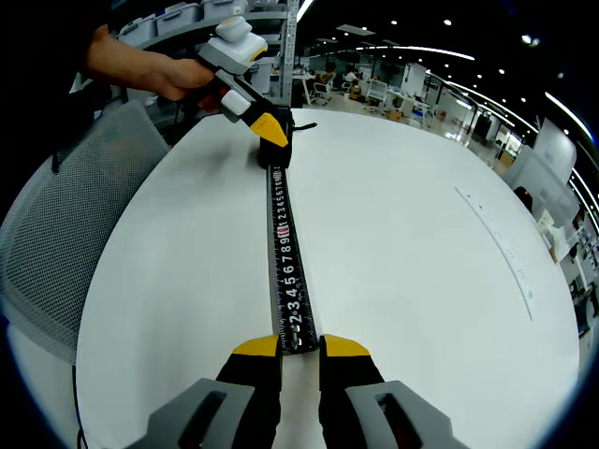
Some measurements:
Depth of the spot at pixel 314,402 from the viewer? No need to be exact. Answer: Around 10 centimeters
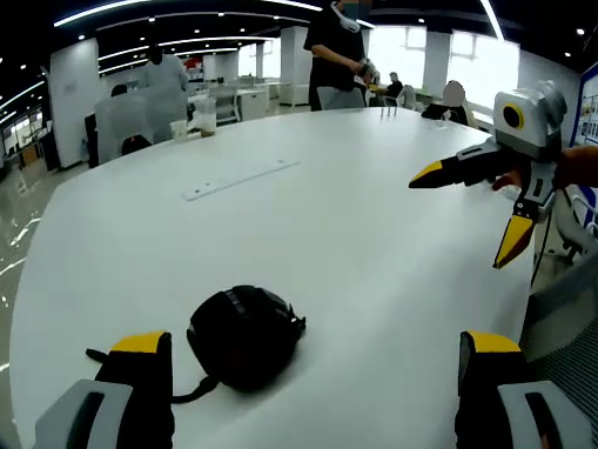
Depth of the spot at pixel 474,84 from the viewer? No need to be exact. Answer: Around 366 centimeters
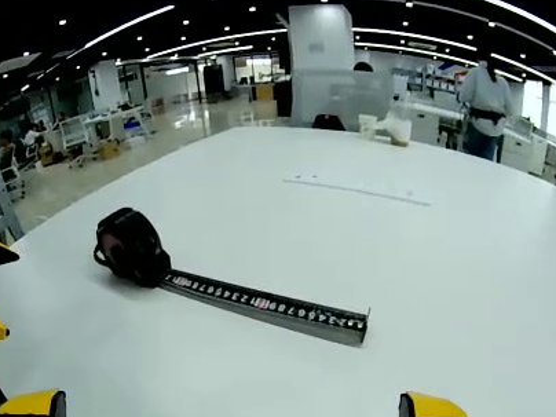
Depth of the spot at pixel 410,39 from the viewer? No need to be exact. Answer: Around 525 centimeters
